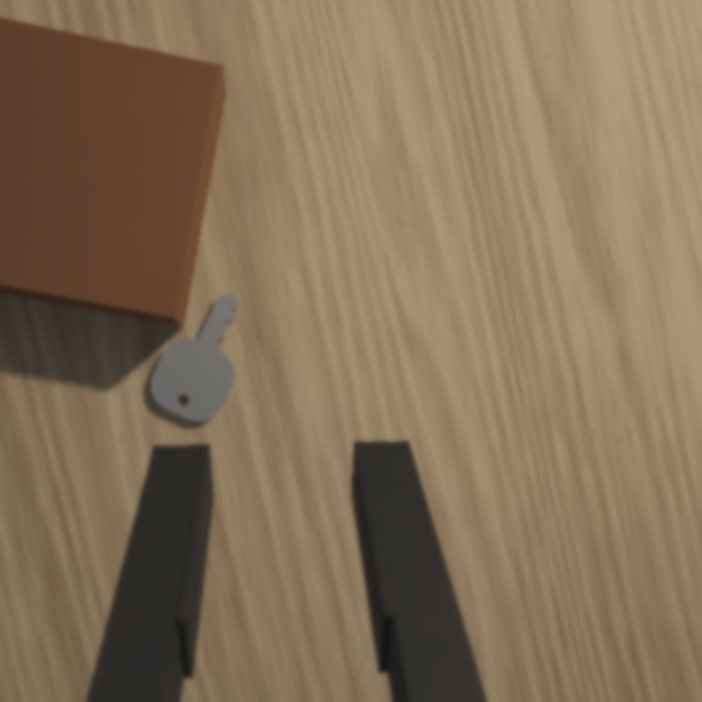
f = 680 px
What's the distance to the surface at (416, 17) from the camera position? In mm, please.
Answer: 244
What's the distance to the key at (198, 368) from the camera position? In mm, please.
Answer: 223
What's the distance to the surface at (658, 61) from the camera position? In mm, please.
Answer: 256
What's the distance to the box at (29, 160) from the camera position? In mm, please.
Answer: 200
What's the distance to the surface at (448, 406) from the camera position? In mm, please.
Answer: 237
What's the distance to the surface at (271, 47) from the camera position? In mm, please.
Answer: 236
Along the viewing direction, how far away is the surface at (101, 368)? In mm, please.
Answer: 221
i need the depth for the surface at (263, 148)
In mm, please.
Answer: 233
